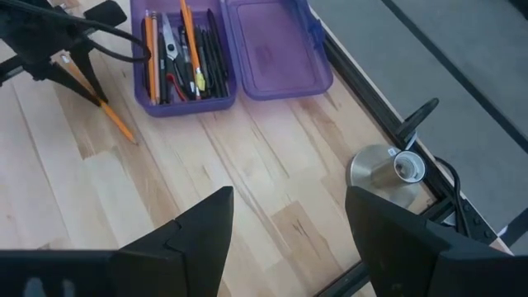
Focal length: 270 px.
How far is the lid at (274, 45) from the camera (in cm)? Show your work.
True size ≈ 15.1 cm
Endpoints: (232, 54), (323, 36)
Size in pixels = √((323 − 232)² + (54 − 36)²) = 93 px
Depth = focal length × true size ÷ size in pixels = 270 × 15.1 ÷ 93 = 43.8 cm
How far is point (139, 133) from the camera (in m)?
0.369
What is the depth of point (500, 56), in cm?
174.6
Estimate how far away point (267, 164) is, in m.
0.376
